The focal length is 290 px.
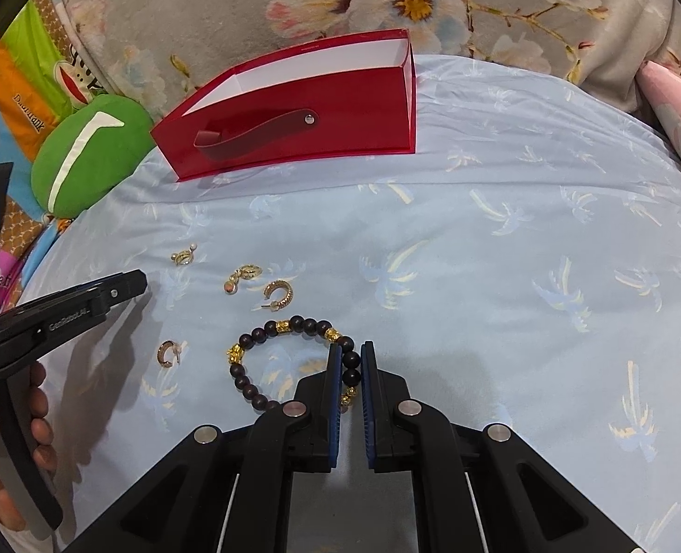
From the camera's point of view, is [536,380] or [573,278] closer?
[536,380]

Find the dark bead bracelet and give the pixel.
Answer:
(259, 337)

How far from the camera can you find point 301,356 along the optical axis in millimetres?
142

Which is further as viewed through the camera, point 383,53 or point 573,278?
point 383,53

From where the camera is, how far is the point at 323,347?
143mm

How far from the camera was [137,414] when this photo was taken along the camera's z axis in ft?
0.432

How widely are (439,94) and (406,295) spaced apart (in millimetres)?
358

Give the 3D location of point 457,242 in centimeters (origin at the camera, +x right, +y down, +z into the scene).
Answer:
(7.4, -2.2, 17.1)

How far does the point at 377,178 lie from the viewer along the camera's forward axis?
237mm

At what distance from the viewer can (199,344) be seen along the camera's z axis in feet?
0.521

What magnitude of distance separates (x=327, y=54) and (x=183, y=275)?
1.367 feet

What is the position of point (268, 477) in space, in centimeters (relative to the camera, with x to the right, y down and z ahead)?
(-1.6, 4.2, 4.8)

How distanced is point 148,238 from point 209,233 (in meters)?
0.096

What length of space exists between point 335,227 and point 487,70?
41.8 cm

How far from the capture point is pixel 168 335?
16.8 centimetres

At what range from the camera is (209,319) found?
170mm

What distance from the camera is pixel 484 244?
16.7 cm

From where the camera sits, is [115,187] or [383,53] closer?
[383,53]
